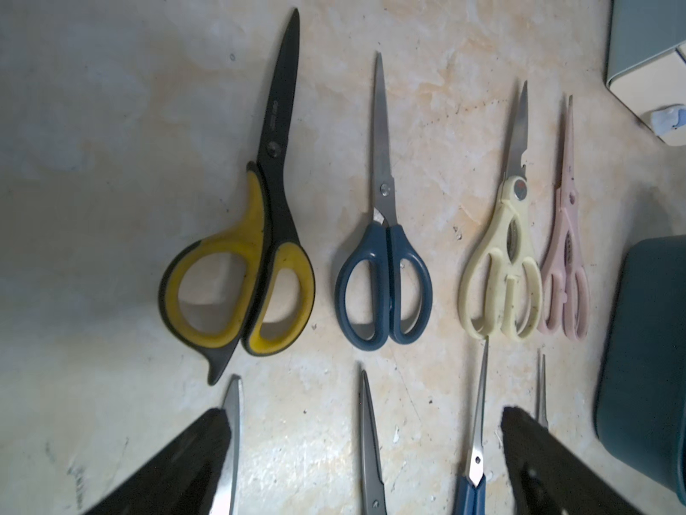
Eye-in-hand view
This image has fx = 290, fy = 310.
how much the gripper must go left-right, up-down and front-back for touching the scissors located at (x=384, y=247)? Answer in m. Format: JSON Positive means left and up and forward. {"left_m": -0.008, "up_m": 0.016, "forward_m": 0.094}
